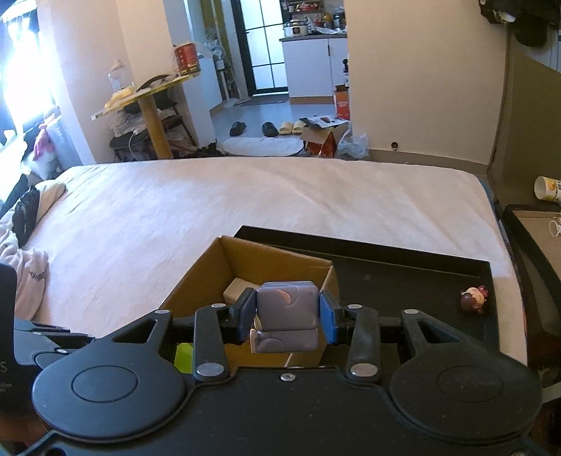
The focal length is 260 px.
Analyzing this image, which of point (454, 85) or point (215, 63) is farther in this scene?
point (215, 63)

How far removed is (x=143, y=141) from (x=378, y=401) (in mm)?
1746

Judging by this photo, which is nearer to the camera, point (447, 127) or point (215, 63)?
point (447, 127)

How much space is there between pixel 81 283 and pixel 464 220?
0.794 m

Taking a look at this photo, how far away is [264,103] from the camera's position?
9.281 ft

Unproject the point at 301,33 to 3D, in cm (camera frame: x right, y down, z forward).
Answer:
(13.3, -198.8, 208.2)

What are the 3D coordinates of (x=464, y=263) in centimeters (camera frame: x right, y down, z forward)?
(26.5, 4.9, 32.6)

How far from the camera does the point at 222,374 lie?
54 mm

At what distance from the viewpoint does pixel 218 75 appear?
273.4 centimetres

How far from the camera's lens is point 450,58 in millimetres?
979

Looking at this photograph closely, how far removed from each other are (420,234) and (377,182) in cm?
17.6

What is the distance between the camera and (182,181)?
69.0 centimetres

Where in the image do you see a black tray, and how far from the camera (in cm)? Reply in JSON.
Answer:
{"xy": [403, 277], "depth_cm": 35.8}

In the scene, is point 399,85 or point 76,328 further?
point 399,85

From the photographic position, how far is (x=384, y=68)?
1.169 m

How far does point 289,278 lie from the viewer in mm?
311

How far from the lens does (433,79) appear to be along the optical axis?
3.624 ft

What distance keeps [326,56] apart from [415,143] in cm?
147.8
